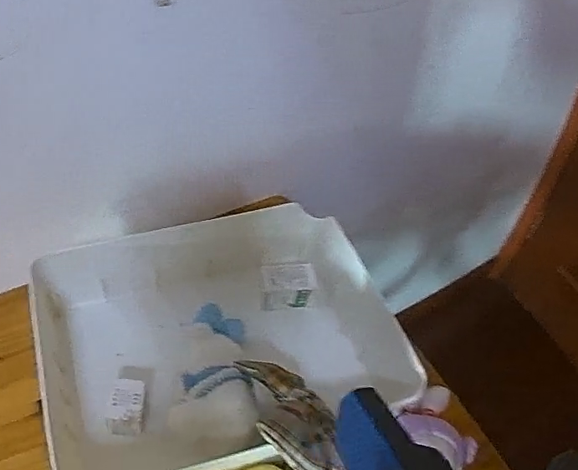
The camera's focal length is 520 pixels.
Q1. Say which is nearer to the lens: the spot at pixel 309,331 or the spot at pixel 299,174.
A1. spot at pixel 309,331

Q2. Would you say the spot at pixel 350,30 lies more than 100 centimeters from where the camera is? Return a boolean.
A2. false

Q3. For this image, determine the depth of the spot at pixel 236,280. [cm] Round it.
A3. 53

